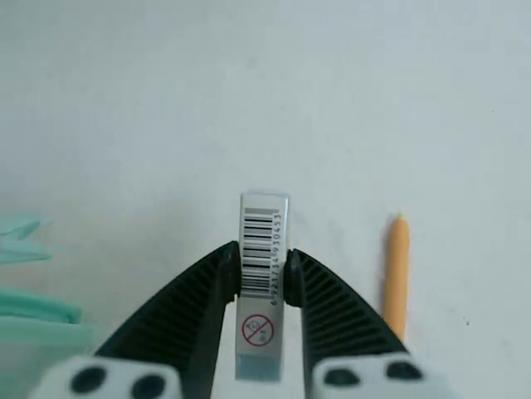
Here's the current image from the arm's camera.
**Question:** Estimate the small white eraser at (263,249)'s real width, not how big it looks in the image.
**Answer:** Approximately 0.015 m.

